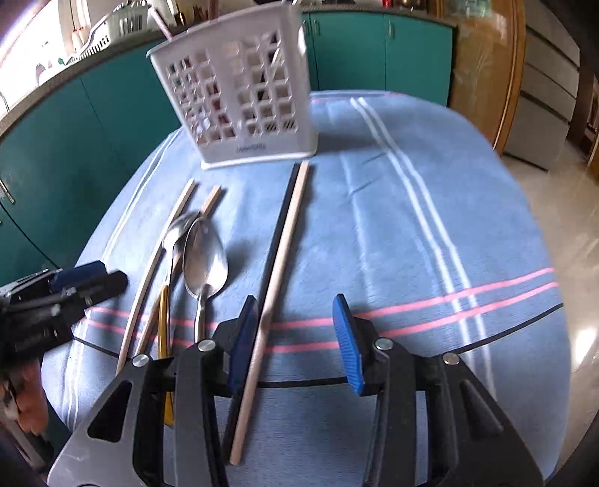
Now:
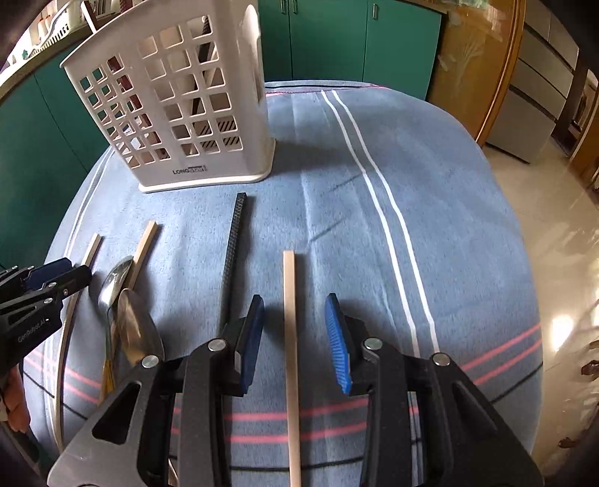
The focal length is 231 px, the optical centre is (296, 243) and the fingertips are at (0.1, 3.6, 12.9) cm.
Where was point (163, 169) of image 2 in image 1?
[228, 147]
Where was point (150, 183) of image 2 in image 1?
[214, 160]
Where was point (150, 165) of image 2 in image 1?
[217, 143]
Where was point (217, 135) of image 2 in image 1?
[278, 118]
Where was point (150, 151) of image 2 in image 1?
[219, 131]
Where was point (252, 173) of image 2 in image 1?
[304, 150]
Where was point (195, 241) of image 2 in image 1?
[257, 196]
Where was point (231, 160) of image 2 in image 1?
[287, 139]
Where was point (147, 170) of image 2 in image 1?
[213, 148]
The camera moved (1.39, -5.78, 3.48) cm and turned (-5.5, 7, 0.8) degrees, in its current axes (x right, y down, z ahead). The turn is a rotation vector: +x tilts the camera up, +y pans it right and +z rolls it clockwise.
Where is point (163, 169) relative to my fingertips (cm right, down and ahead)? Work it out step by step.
Same point in image 1: (228, 147)
Lens distortion: significant, but it mostly cancels in the depth
With the camera's turn undone = (228, 147) rotated by (5.5, -7, -0.8) degrees = (190, 116)
Shift in y = 116 − 169 = -53 px
Pixels from centre = 116 − 243 = -127 px
Depth = (focal length × move down − pixels from centre × move ahead) ÷ shift = (231 × (-5.78) − (-127) × 3.48) ÷ (-53) = (-1335.18 − (-441.96)) ÷ (-53) = -893.22 ÷ (-53) = 16.9 cm
Right of the camera ≈ -11.6 cm
Down from the camera ≈ -6.4 cm
Offset = (right, down, depth) − fingertips = (-11.6, -6.4, 16.9) − (0.1, 3.6, 12.9) = (-11.7, -10.0, 4.0) cm
Would closing now pinch that exact spot? no
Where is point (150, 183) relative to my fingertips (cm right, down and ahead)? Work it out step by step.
Same point in image 1: (214, 160)
Lens distortion: significant, but it mostly cancels in the depth
With the camera's turn undone = (214, 160) rotated by (5.5, -7, -0.8) degrees = (175, 130)
Shift in y = 130 − 183 = -53 px
Pixels from centre = 130 − 243 = -113 px
Depth = (focal length × move down − pixels from centre × move ahead) ÷ shift = (231 × (-5.78) − (-113) × 3.48) ÷ (-53) = (-1335.18 − (-393.24)) ÷ (-53) = -941.94 ÷ (-53) = 17.8 cm
Right of the camera ≈ -13.5 cm
Down from the camera ≈ -5.6 cm
Offset = (right, down, depth) − fingertips = (-13.5, -5.6, 17.8) − (0.1, 3.6, 12.9) = (-13.6, -9.2, 4.9) cm
Would closing now pinch that exact spot? no
